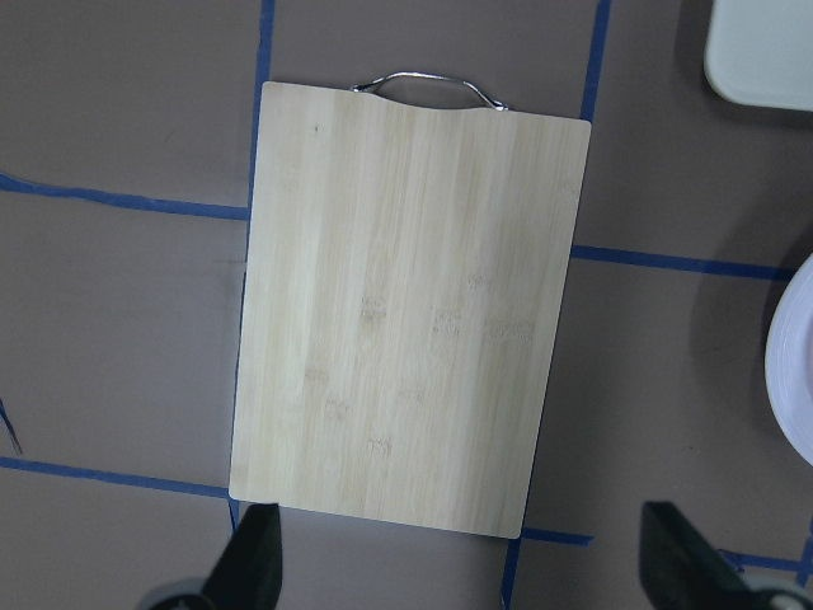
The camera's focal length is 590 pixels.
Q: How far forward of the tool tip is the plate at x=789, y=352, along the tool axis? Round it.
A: 27cm
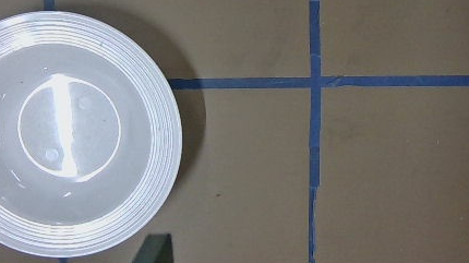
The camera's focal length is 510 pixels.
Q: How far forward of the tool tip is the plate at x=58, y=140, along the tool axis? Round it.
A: 31cm
